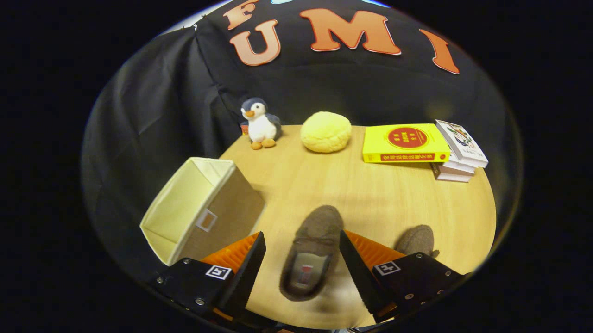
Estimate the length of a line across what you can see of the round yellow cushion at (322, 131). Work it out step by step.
Physical size ≈ 16.8 cm
Opposite edges: (300, 130), (352, 134)
Size in the image = √((352 - 300)² + (134 - 130)²) = 52 px
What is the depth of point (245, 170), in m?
0.523
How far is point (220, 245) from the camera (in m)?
0.236
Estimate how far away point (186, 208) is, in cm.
32.6
